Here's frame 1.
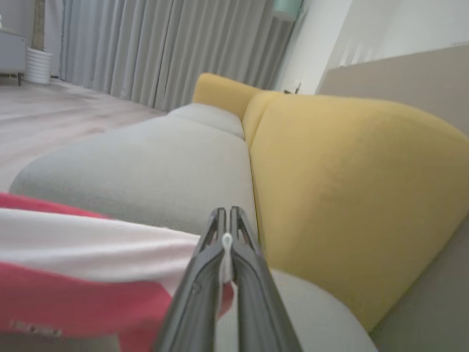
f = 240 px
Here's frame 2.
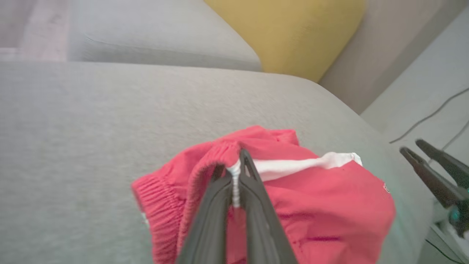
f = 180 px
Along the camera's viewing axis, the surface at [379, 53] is sixty-six centimetres out.
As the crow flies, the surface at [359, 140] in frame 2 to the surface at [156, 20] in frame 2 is sixty centimetres.
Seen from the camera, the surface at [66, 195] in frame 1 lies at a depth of forty-seven centimetres.
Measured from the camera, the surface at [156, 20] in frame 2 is forty-seven centimetres away.
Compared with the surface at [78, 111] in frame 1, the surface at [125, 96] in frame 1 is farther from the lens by one hundred twenty-three centimetres.
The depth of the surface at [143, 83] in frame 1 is three hundred thirty-six centimetres.
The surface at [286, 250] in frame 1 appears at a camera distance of fifty-one centimetres.
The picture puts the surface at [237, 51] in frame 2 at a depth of fifty-nine centimetres.
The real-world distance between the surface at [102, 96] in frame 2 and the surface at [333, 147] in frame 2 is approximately thirty-six centimetres.
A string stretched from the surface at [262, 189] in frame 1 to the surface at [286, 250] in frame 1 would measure thirty-two centimetres.
